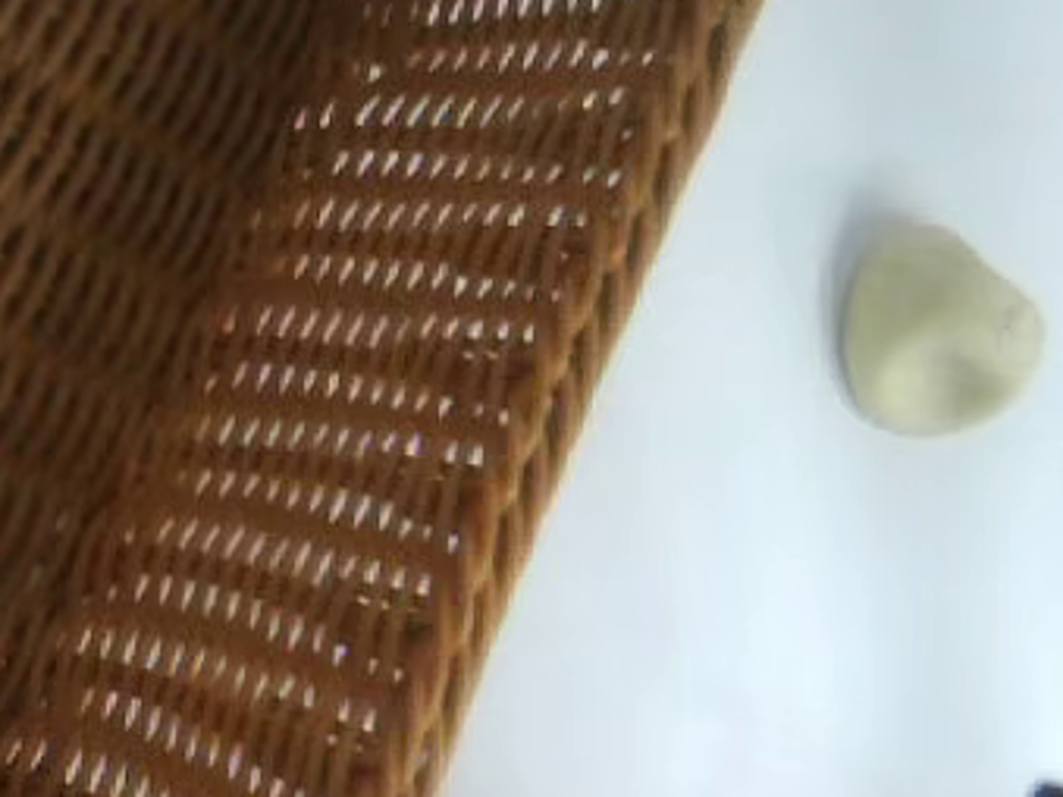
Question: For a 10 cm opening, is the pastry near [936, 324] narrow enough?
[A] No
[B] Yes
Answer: [B]

